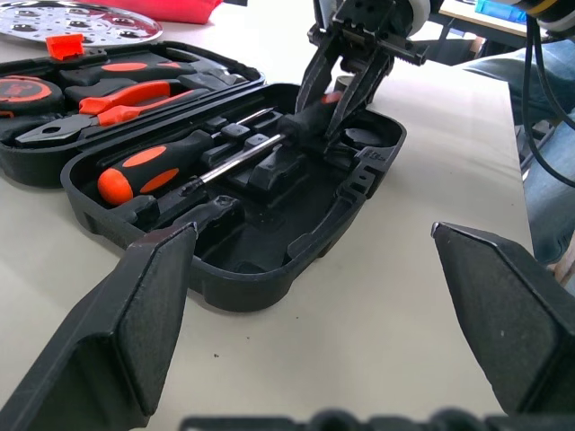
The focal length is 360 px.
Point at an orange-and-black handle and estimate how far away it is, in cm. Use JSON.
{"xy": [154, 166], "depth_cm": 19.7}
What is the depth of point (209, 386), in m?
0.130
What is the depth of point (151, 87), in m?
0.272
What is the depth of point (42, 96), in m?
0.229
